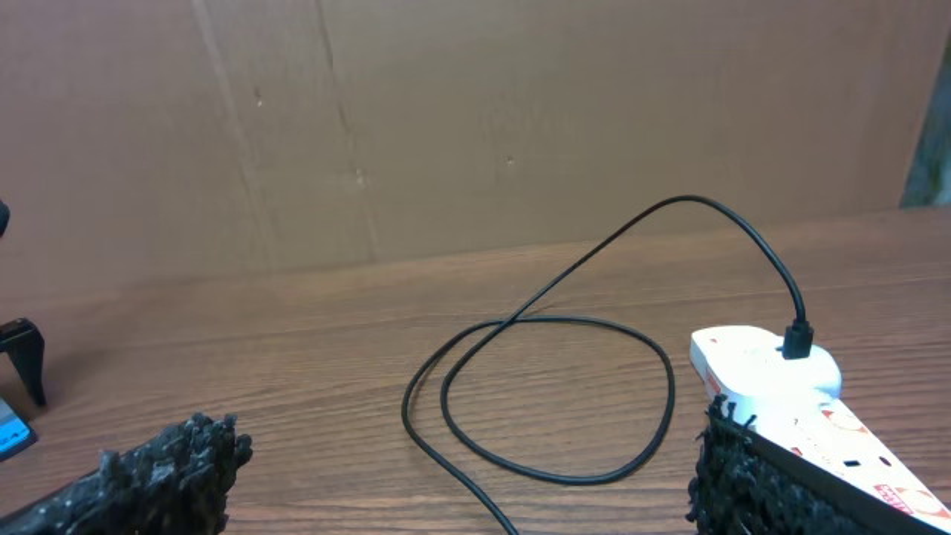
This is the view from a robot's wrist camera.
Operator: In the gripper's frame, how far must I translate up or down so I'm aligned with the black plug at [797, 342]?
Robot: 0.087 metres down
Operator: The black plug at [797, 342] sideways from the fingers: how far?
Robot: 0.190 metres right
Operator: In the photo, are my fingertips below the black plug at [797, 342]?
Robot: yes
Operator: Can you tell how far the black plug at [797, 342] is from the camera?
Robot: 0.281 metres
